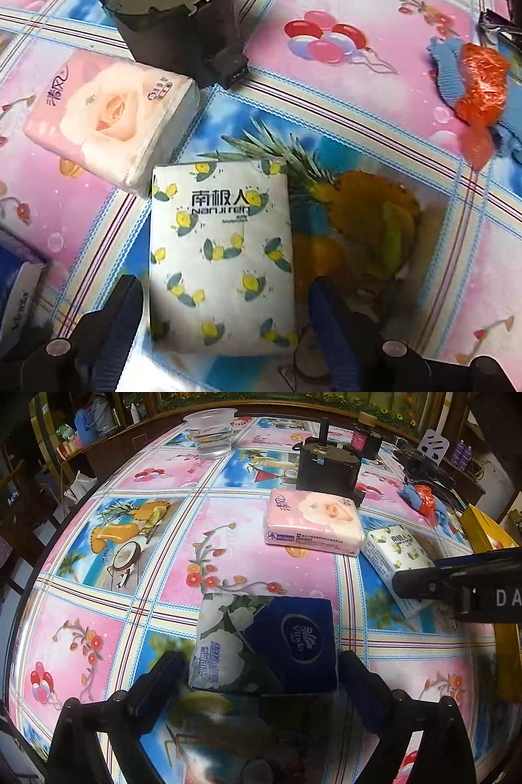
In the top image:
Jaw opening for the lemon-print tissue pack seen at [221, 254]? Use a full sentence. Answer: The lemon-print tissue pack seen at [221, 254] is approximately 2.1 inches in width.
